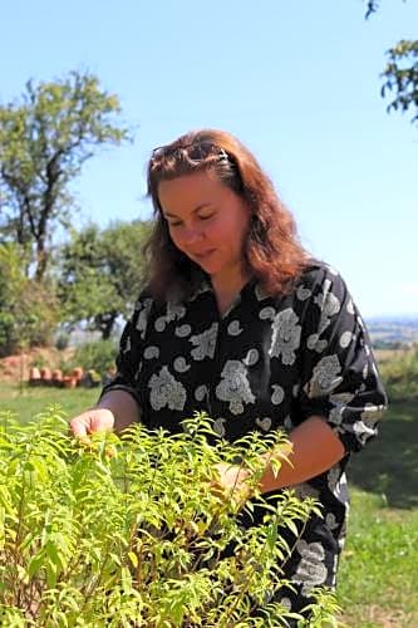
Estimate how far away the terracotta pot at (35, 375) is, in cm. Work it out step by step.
Endpoints: (36, 366), (34, 385)
True size ≈ 41.5 cm
Apparent size = √((36 − 34)² + (385 − 366)²) = 19 px
Focal length ≈ 940 px
Distance from the camera = focal length × true size ÷ apparent size = 940 × 41.5 ÷ 19 = 2053.2 cm
